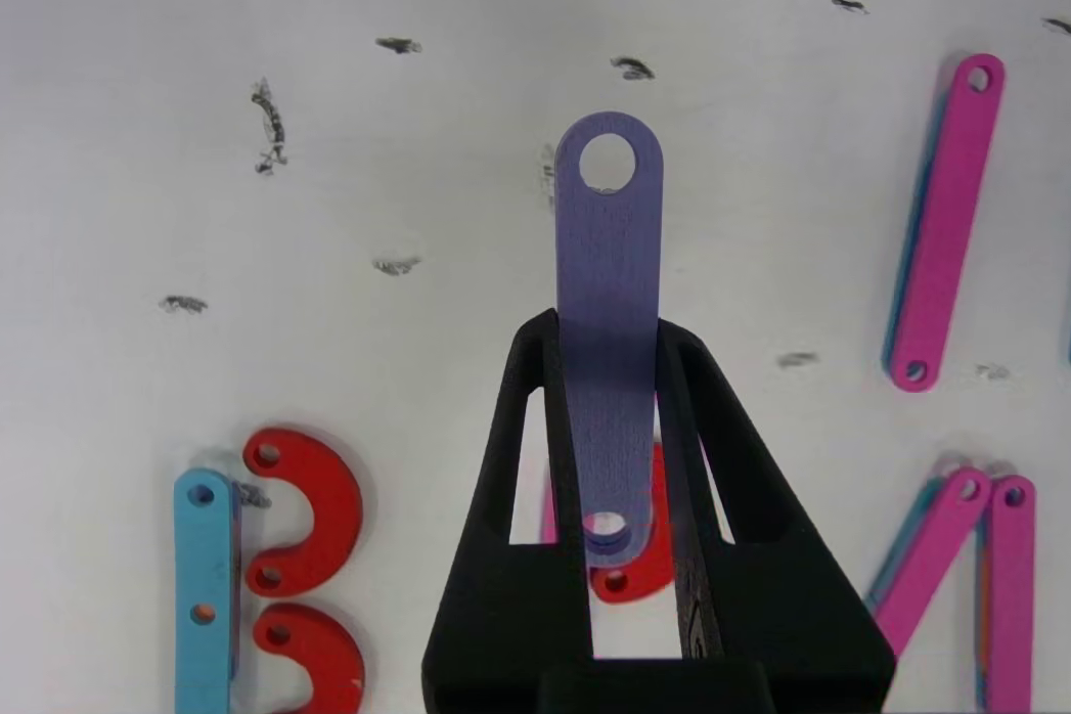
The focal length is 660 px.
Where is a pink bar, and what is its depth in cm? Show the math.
Pixel: (955, 177)
Opposite edges: (907, 391), (983, 54)
Size in pixels = √((983 - 907)² + (391 - 54)²) = 345 px
Real size ≈ 13.1 cm
Distance from the camera = focal length × real size / size in pixels = 660 × 13.1 / 345 = 25.1 cm
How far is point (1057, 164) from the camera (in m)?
0.270
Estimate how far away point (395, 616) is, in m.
0.275
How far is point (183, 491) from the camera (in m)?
0.242
